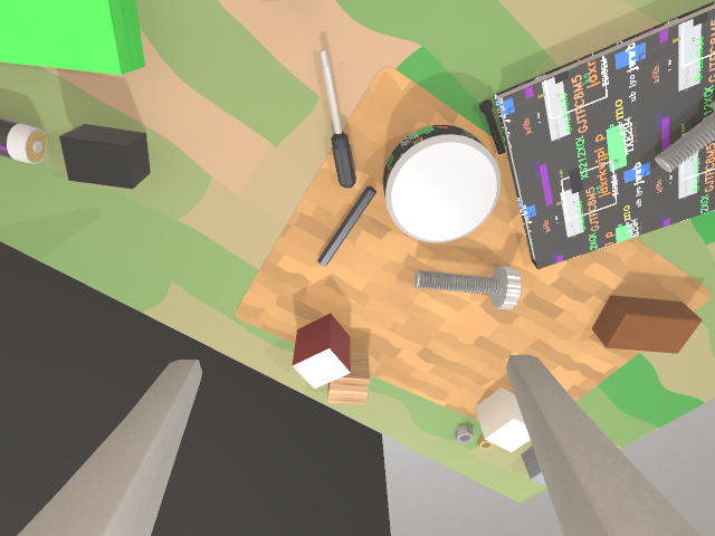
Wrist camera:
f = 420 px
Q1. Which is at less depth: the screwdriver seen at x=339, y=136 or the spot at x=260, y=334?
A1. The screwdriver seen at x=339, y=136.

Q2. Give me the range from the camera to the can seen at x=440, y=183.
A2. Approximately 304 millimetres.

Q3. Distance, the spot at x=454, y=389 to the block seen at x=105, y=155?
A3. Approximately 399 millimetres.

Q4. Determine whether the bolt seen at x=492, y=124 is located at a distance greater than 500 millimetres from the camera.
A4. Nope.

Q5. please estimate depth for the spot at x=454, y=389
A5. Approximately 475 millimetres.

Q6. Which object has the greater depth, the block seen at x=105, y=155 or the spot at x=205, y=290?
A6. The spot at x=205, y=290.

Q7. In this picture, how far from the camera is the spot at x=534, y=342?
A7. Approximately 439 millimetres.

Q8. The spot at x=116, y=194 is how far from the camera?
A8. Approximately 340 millimetres.

